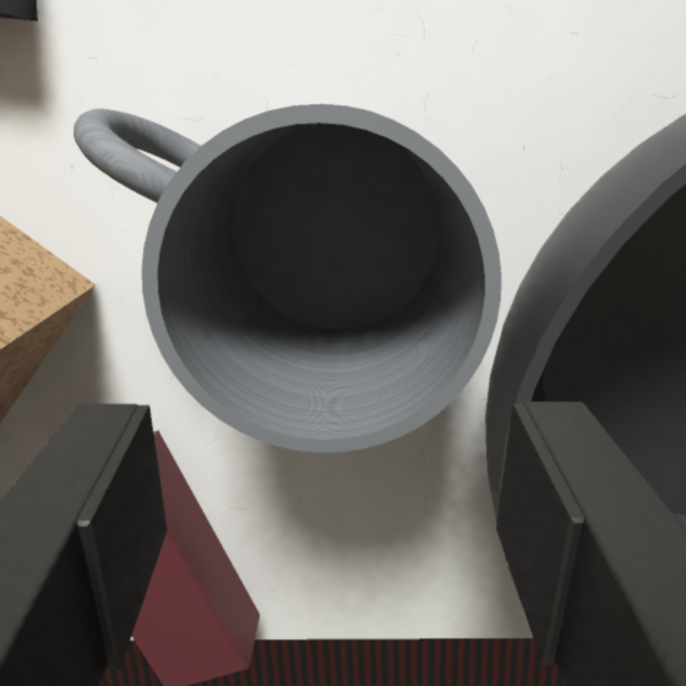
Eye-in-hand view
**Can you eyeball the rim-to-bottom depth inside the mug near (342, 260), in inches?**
Approx. 3.3 inches.

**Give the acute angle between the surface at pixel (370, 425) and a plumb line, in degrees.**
Approx. 0°.

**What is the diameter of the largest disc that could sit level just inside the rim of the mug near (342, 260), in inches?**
Approx. 3.3 inches.

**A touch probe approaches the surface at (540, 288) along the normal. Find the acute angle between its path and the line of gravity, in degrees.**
Approx. 87°.

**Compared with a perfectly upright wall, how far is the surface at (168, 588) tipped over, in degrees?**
Approx. 90°.

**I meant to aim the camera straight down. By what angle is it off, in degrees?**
Approx. 21°.

